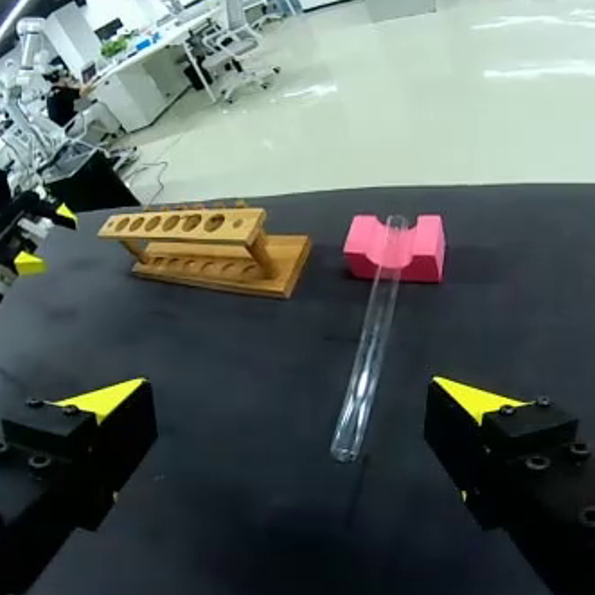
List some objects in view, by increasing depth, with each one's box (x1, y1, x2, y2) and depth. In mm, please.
glass test tube: [331, 216, 406, 462]; 254 mm
pink test tube holder: [343, 214, 446, 282]; 289 mm
wooden test tube rack: [97, 207, 311, 298]; 416 mm
white desk: [93, 11, 216, 131]; 3361 mm
white cabinet: [93, 47, 189, 131]; 3372 mm

